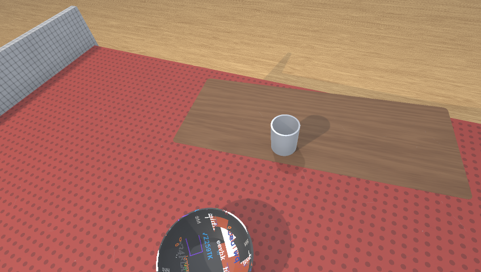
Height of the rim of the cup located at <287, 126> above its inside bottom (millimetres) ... 58
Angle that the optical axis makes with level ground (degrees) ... 50
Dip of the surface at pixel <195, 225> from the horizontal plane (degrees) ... 56
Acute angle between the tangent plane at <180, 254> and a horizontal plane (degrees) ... 47
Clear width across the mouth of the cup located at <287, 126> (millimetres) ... 45
